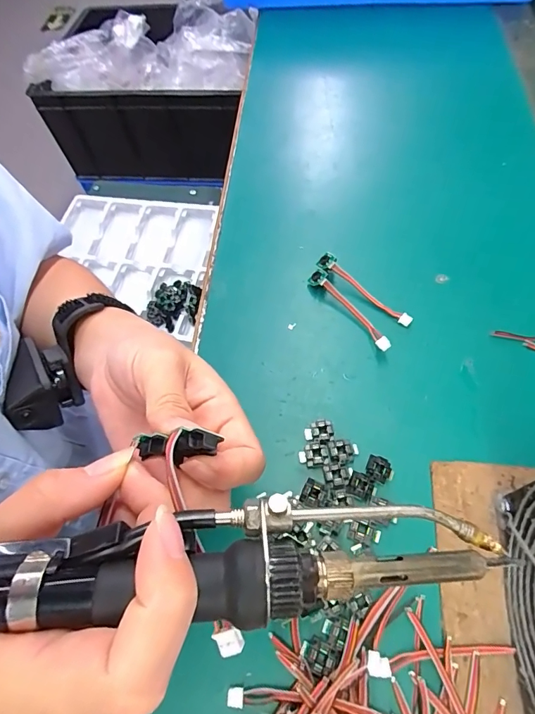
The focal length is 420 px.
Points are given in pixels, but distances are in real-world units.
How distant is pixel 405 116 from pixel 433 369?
1.069 feet

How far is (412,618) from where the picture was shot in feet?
0.739

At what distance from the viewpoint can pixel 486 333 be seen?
0.309 metres

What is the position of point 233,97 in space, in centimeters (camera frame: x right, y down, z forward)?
(-6.9, -52.8, 85.8)

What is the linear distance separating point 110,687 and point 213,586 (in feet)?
0.106

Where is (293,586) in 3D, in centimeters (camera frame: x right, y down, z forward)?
(0.7, 6.3, 11.5)

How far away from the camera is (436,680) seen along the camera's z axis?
211mm

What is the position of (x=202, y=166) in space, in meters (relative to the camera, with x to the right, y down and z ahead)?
(-0.153, -0.447, 0.989)

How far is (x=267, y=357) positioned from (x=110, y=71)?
1.065 metres

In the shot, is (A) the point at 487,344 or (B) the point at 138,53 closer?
(A) the point at 487,344

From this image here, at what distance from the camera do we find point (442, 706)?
20.5 cm

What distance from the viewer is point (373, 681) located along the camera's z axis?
0.215 metres

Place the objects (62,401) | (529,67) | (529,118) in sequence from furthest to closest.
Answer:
(529,67)
(529,118)
(62,401)

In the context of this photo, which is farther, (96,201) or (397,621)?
(96,201)

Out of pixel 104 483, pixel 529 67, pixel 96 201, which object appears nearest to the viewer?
pixel 104 483

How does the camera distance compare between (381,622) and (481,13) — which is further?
(481,13)

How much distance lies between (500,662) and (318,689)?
94 millimetres

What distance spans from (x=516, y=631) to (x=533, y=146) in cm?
41.5

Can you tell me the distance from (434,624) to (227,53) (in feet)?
3.851

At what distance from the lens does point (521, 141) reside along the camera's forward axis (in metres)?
0.411

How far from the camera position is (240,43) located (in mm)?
963

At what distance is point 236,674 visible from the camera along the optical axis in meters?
0.222

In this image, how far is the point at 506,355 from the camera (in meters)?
0.302
